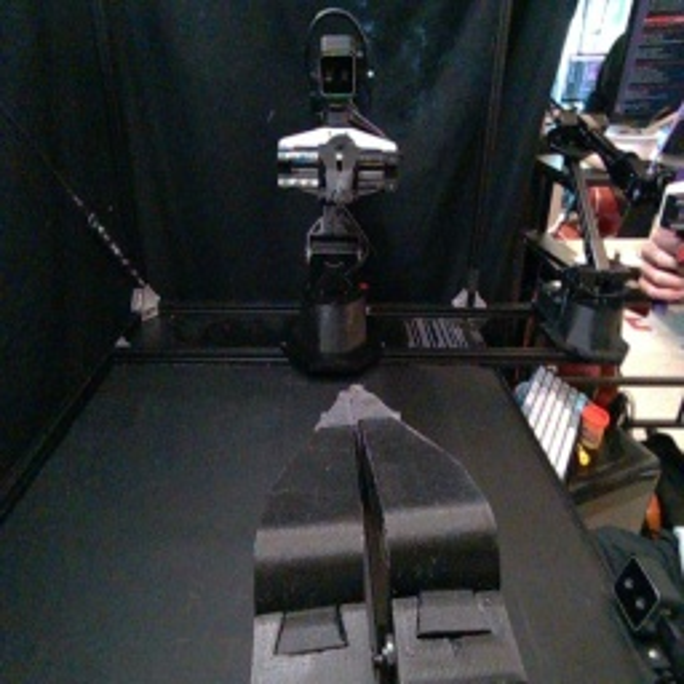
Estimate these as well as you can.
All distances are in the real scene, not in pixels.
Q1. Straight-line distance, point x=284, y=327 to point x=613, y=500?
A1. 0.760 metres.

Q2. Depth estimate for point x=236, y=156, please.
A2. 0.855 metres.

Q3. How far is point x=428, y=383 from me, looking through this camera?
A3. 0.743 metres.

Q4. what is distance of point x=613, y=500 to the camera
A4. 0.895 metres.

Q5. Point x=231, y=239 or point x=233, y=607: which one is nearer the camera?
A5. Point x=233, y=607.

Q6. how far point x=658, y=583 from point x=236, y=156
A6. 0.839 metres.

